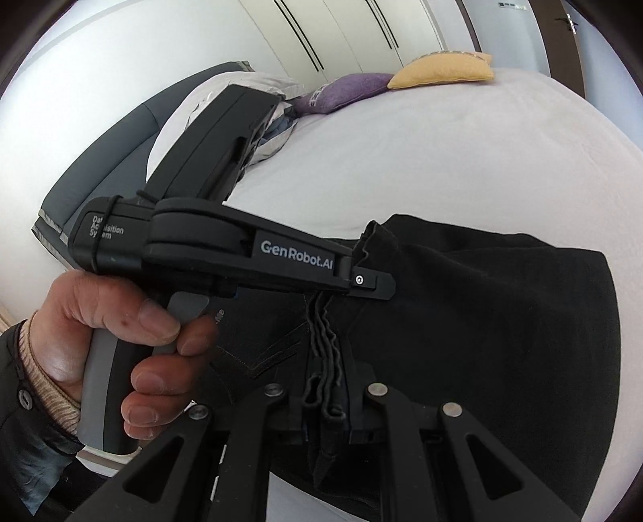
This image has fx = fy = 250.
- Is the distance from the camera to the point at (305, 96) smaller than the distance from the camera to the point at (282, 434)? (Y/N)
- N
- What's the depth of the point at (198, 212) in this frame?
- 3 inches
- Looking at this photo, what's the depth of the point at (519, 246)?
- 6 inches
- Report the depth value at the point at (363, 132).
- 19 inches
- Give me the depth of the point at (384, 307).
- 7 inches
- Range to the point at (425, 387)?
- 5 inches
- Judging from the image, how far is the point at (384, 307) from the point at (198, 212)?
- 5 inches
